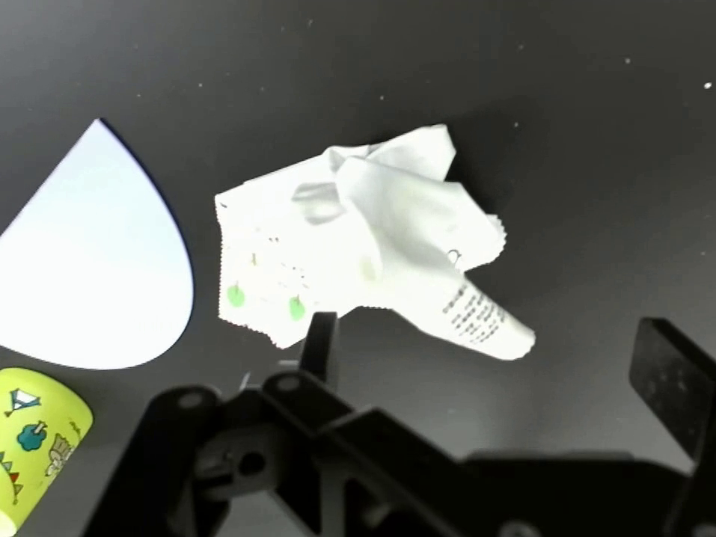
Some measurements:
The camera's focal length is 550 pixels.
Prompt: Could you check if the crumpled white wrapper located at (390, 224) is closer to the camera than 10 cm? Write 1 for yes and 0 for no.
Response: 0

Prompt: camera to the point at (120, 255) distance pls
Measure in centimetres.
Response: 33.5 cm

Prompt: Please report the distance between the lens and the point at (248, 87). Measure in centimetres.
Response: 24.6 cm

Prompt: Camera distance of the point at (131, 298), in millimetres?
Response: 359 mm

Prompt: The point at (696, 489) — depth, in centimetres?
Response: 7.5 cm

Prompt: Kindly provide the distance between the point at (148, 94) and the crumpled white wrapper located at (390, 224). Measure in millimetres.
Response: 141 mm

